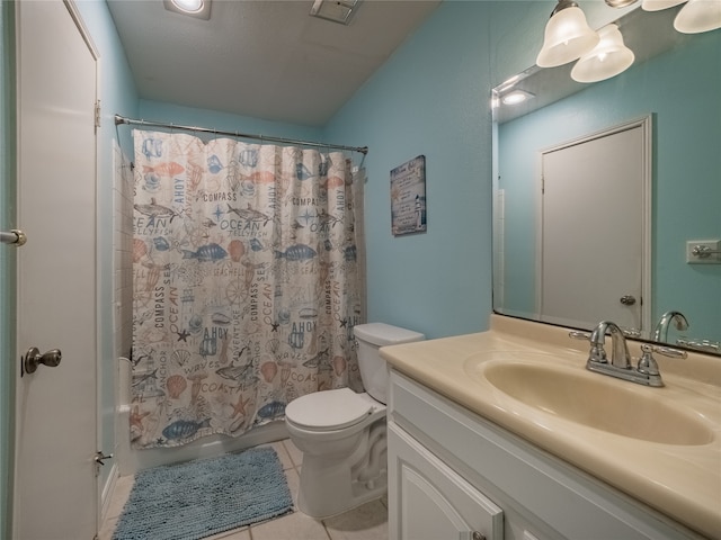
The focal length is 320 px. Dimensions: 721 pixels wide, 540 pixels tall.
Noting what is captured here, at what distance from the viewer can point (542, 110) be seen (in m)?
1.10

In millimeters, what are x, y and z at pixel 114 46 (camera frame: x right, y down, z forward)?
(-1233, -1120, 1590)

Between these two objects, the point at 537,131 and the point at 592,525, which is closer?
the point at 592,525

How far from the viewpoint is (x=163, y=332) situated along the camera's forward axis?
1766mm

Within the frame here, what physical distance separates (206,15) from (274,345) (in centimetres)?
180

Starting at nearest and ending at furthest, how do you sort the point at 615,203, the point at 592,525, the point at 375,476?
the point at 592,525, the point at 615,203, the point at 375,476

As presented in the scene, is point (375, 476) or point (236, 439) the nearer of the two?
point (375, 476)

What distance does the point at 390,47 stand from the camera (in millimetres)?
1781

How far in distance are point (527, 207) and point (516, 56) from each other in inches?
21.8

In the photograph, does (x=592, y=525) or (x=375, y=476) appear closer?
(x=592, y=525)

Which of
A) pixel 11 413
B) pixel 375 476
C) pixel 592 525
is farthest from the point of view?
pixel 375 476

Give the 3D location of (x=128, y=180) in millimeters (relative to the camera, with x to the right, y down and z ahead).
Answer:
(-1375, -532, 1885)

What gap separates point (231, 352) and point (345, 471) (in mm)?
941

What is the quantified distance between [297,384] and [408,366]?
4.61ft

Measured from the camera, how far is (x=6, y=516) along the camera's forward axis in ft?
2.24

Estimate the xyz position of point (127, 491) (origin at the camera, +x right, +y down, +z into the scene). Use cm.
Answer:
(-116, 111, 159)

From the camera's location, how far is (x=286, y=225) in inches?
81.4

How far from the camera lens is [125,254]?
5.92ft

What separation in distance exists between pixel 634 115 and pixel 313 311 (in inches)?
69.9

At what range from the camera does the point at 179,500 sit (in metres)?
1.53

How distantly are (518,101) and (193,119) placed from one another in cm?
238

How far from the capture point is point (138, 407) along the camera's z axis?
5.66 ft

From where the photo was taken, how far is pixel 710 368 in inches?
28.2
